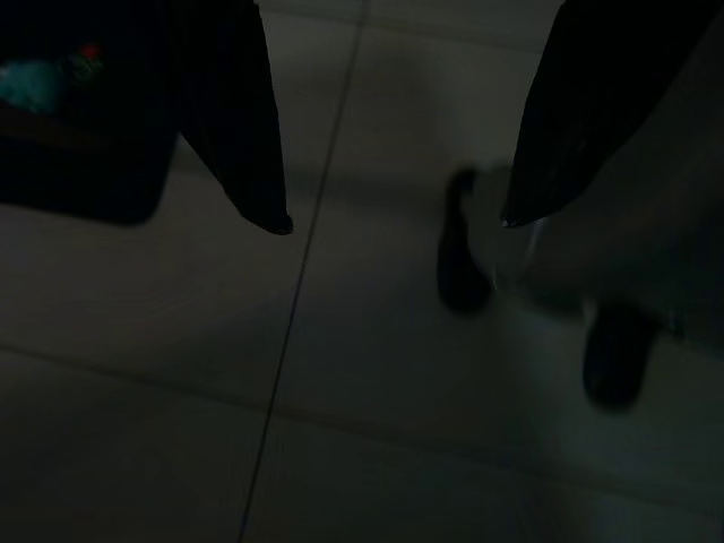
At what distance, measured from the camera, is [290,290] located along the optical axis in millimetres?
611

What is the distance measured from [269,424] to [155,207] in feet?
1.149

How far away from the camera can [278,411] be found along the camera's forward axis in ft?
1.949

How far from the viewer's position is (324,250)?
615 mm

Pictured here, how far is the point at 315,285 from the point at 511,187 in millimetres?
517

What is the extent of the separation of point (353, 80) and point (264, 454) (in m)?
0.526

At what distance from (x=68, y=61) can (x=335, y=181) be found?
0.427 meters

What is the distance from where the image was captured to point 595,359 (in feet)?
1.873

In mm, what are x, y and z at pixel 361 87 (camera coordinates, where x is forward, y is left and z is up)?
(629, 1, 270)

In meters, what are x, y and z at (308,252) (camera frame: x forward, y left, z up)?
(0.613, 0.074, 0.036)

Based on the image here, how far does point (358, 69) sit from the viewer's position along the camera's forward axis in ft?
2.077

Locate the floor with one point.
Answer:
(339, 429)

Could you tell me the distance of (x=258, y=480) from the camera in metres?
0.585

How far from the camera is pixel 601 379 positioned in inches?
22.46

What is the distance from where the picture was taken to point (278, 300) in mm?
613
